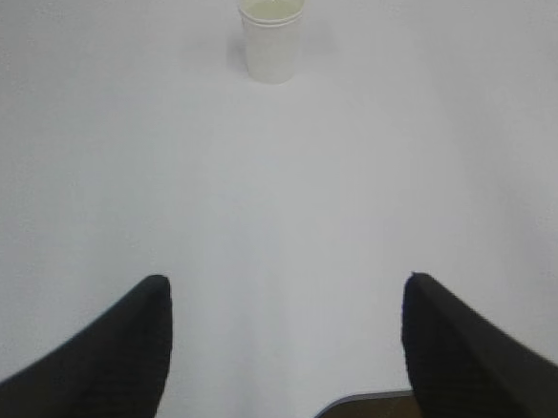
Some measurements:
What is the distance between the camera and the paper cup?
18.1 inches
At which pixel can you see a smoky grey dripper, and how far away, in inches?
not visible
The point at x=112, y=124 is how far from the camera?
18.7 inches
